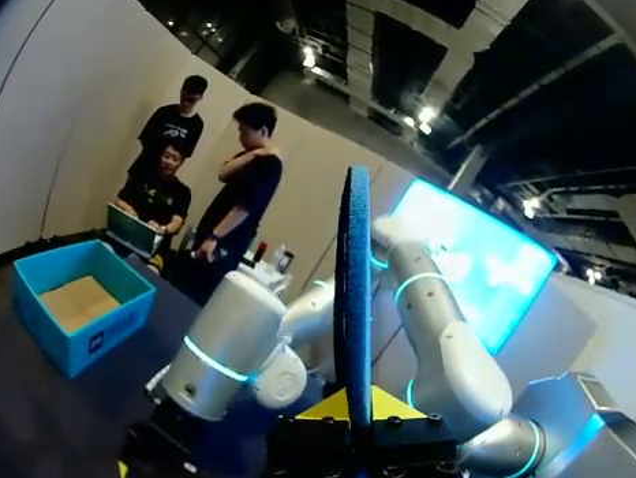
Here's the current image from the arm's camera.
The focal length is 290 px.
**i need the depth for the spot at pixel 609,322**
about 4.5 ft

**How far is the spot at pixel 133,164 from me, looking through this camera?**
about 6.2 ft

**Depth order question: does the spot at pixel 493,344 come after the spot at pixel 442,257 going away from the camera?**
no

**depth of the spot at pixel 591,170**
about 9.6 ft

